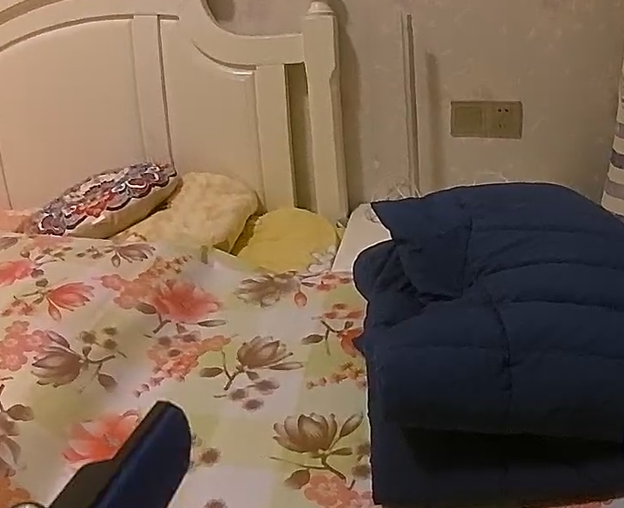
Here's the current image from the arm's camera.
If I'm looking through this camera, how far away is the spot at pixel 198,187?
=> roughly 1227 mm
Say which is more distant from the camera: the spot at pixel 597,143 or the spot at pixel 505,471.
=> the spot at pixel 597,143
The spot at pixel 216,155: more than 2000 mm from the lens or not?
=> no
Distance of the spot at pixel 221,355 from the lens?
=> roughly 489 mm
